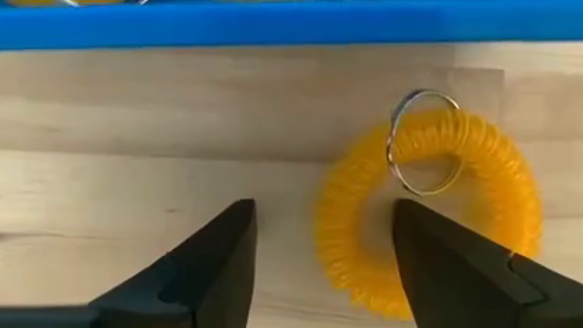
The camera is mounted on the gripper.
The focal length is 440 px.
1. Would you say the surface at (288, 51) lies more than 6 cm from where the camera is?
Yes
2. In terms of distance from the camera, does the surface at (493, 257) exceed the surface at (488, 125)?
No
3. what is distance between the surface at (195, 200) and the surface at (493, 257)
(in centimetres) Leave out the unit.
6.5
